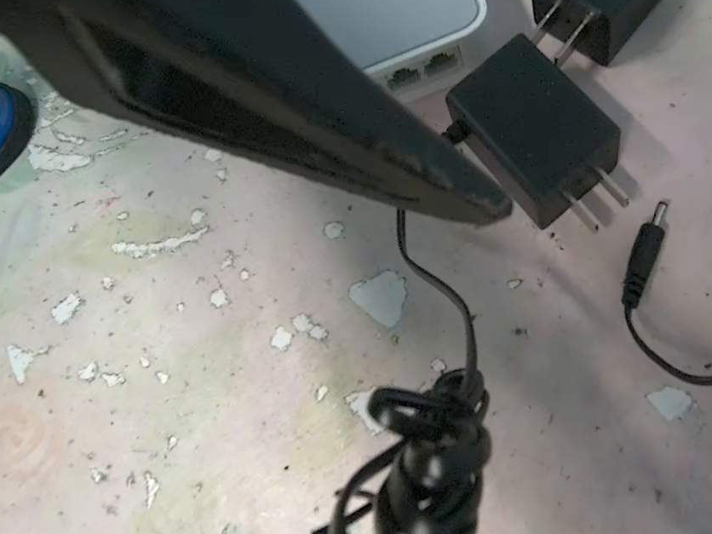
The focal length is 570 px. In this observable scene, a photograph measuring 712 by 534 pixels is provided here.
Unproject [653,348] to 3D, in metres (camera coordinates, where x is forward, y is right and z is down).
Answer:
(0.165, 0.093, 0.024)

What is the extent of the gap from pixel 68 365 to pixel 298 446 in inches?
3.90

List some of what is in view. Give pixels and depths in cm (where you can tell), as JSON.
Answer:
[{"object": "free barrel plug", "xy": [645, 255], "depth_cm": 16.8}, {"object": "thin black bundled cord", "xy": [429, 466]}]

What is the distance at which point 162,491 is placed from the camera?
0.214 metres

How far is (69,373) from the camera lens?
0.243 metres

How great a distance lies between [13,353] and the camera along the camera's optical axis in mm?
255

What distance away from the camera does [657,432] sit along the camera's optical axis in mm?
158

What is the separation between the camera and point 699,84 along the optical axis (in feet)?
0.603

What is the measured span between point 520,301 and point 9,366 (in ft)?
0.645

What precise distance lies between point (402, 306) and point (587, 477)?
0.261ft

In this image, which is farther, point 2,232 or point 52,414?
point 2,232

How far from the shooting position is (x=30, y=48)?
8.3 centimetres

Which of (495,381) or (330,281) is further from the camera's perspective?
(330,281)

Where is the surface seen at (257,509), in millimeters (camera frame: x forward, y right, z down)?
(199, -29, 74)

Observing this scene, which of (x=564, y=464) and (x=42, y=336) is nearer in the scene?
(x=564, y=464)

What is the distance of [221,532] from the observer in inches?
7.91

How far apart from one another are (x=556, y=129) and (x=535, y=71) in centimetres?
2.2

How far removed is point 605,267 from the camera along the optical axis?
17.8 cm
